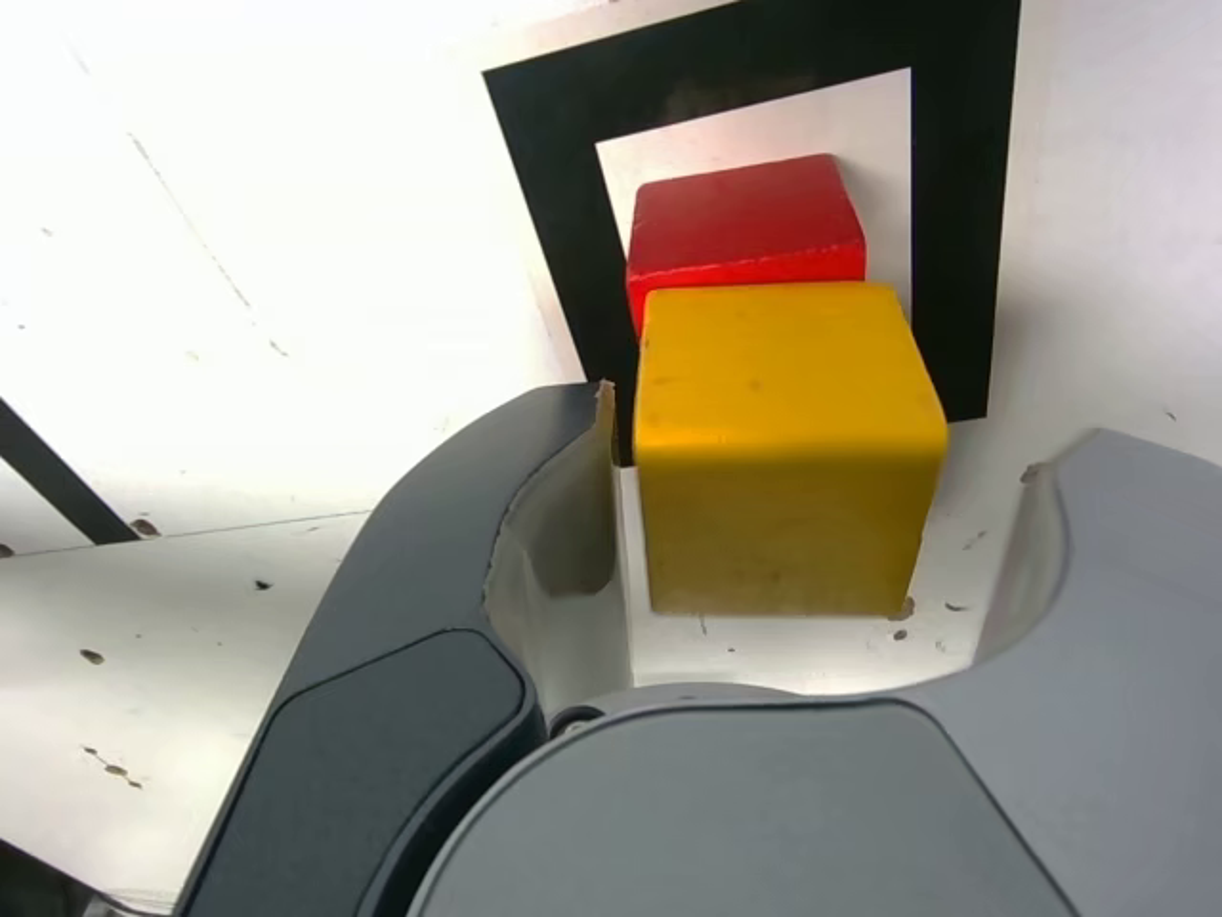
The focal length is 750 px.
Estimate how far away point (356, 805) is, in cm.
6.2
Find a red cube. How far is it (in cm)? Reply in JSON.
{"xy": [743, 214], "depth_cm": 13.7}
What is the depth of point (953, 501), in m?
0.208
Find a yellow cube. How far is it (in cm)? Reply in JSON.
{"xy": [783, 440], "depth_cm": 9.7}
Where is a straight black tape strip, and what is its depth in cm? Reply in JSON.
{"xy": [48, 480], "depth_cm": 23.7}
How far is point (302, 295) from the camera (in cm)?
18.2
